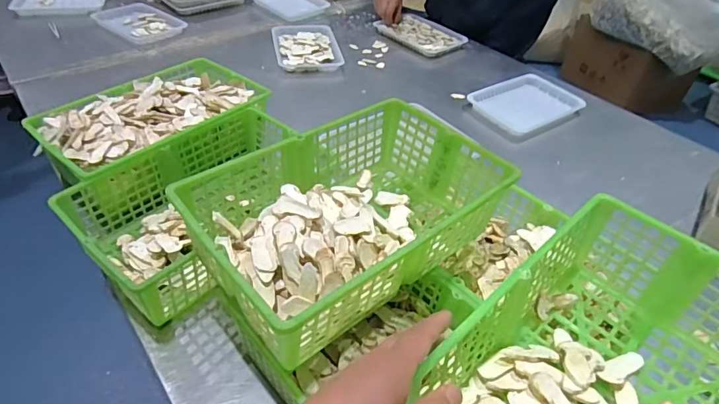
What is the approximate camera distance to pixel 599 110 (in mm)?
1097

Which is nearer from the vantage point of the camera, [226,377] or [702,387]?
[702,387]

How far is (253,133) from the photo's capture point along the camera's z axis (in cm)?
80.5

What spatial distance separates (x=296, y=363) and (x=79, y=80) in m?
0.91

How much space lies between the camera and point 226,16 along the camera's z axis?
1.36 m

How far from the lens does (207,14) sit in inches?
53.26

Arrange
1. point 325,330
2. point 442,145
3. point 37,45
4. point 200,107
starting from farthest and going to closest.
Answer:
point 37,45 → point 200,107 → point 442,145 → point 325,330

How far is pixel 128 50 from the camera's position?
1127mm

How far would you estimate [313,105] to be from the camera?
101.3 centimetres

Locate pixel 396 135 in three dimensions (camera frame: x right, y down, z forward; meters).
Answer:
(0.052, -0.096, 0.665)

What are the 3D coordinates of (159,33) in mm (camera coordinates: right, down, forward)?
(-536, -452, 1199)

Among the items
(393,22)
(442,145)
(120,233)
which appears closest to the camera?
(442,145)

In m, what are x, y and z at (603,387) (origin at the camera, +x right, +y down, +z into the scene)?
(0.226, 0.171, 0.447)

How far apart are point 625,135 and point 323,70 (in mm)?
698

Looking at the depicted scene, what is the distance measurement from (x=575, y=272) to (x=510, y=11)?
98.7 centimetres

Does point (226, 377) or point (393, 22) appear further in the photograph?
point (393, 22)

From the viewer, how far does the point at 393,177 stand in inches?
26.23

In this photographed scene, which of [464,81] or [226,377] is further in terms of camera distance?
[464,81]

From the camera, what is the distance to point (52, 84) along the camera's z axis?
3.193 feet

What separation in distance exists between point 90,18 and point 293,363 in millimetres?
1229

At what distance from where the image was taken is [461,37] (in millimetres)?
1307

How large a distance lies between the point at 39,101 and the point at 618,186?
115.1cm

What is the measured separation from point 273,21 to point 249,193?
968 mm
